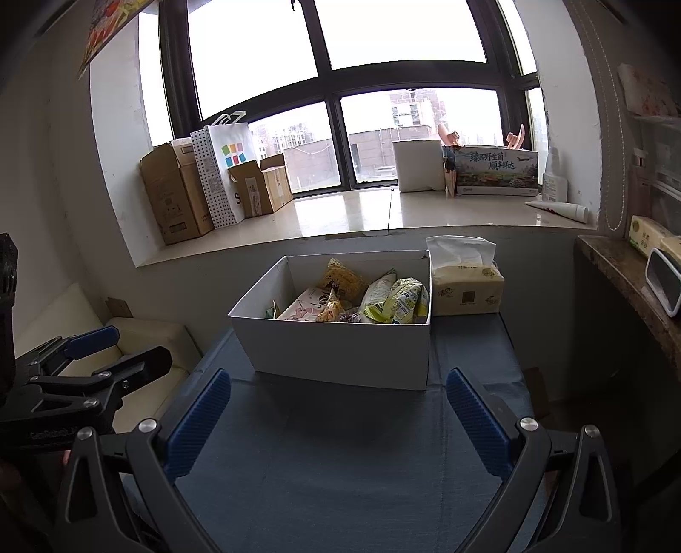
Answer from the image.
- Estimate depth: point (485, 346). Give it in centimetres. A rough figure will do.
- 37 cm
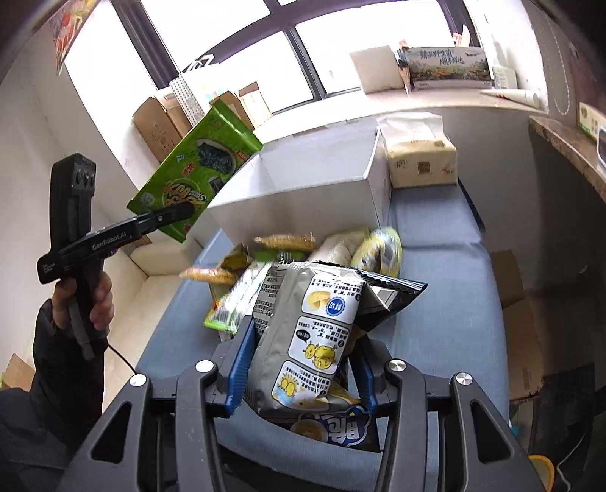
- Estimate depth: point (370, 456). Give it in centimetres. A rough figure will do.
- 15 cm
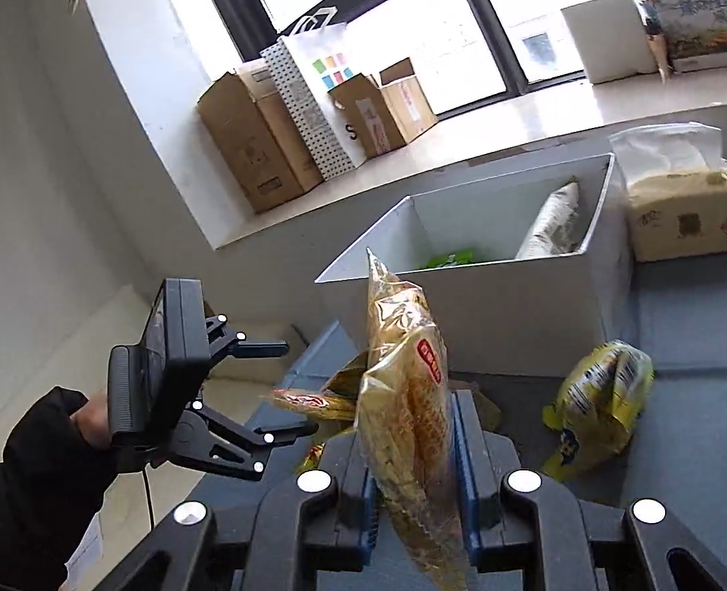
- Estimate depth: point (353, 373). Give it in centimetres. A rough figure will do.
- 38 cm
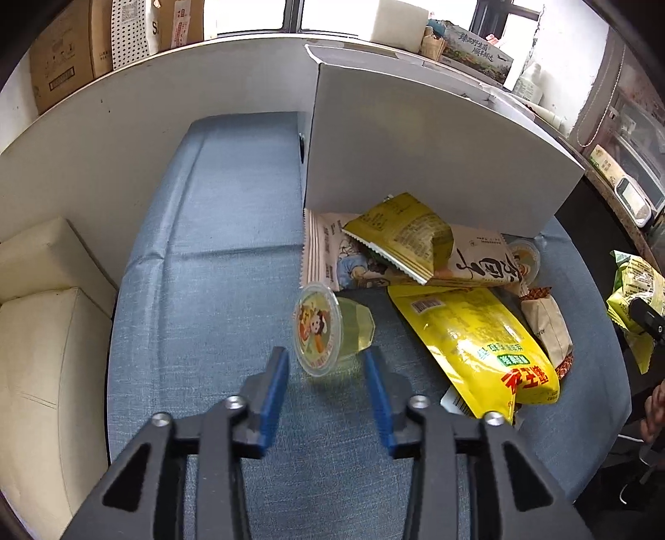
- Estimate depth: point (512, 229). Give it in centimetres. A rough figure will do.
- 22 cm
